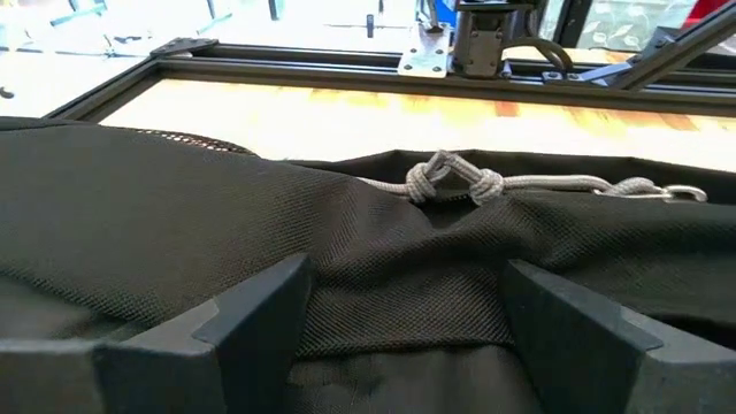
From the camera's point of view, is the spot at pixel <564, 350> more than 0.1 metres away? no
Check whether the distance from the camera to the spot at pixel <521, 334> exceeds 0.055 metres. yes
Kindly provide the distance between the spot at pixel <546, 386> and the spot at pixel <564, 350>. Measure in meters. 0.012 metres
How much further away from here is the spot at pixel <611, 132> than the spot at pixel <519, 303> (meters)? 0.177 metres
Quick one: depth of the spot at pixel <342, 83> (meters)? 0.331 metres
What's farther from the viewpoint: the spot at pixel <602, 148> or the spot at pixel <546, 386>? the spot at pixel <602, 148>
